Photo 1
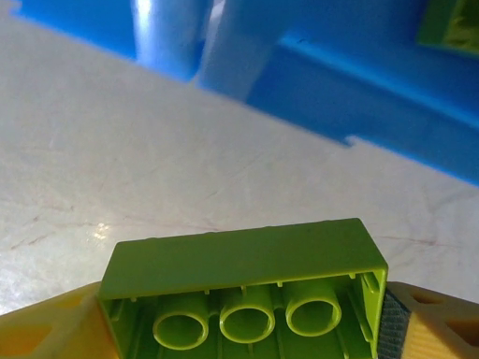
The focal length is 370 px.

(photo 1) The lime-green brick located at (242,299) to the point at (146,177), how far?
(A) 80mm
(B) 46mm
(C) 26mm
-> (A) 80mm
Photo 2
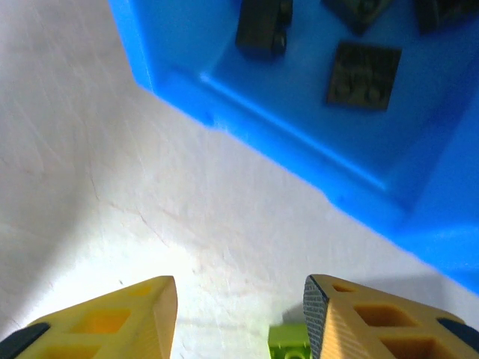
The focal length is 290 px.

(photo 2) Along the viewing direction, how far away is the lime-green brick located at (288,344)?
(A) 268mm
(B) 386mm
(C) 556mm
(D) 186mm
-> (D) 186mm
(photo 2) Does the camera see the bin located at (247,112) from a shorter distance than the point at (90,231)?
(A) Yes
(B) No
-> (A) Yes
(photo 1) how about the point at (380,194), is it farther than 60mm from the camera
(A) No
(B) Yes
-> (B) Yes
